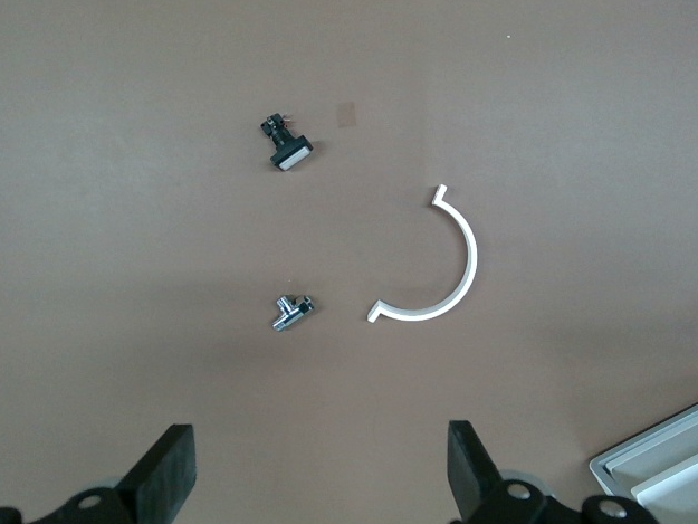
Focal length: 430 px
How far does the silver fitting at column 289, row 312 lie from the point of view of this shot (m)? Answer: ~0.554 m
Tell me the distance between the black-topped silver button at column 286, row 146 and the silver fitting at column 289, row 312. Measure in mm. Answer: ~204 mm
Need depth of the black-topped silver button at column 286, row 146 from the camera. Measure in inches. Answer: ~20.3 in
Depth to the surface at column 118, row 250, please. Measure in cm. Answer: ~57.5 cm
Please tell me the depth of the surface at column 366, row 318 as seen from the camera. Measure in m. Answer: ~0.568 m
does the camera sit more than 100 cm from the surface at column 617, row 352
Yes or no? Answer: No
